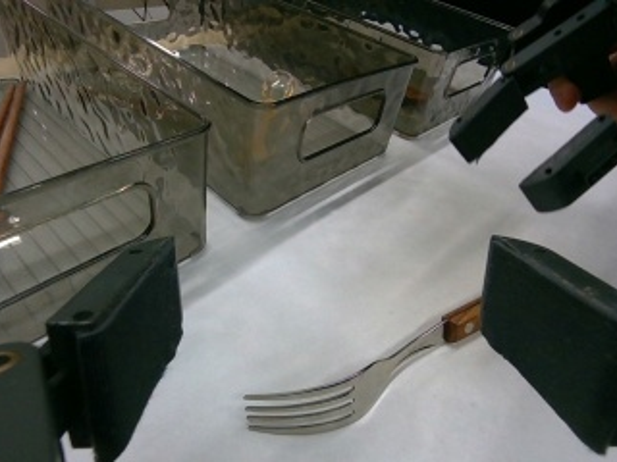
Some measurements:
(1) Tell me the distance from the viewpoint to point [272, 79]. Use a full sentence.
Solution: The picture puts point [272, 79] at a depth of 40.0 centimeters.
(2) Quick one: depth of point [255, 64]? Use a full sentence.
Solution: From the lens, point [255, 64] is about 41.2 centimeters away.
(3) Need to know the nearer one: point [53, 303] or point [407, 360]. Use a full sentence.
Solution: Between point [53, 303] and point [407, 360], the one that comes first in depth is point [53, 303].
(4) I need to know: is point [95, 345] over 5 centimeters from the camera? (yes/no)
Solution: yes
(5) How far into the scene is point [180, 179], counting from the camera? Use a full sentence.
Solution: Point [180, 179] lies at roughly 18.5 centimeters from the camera.
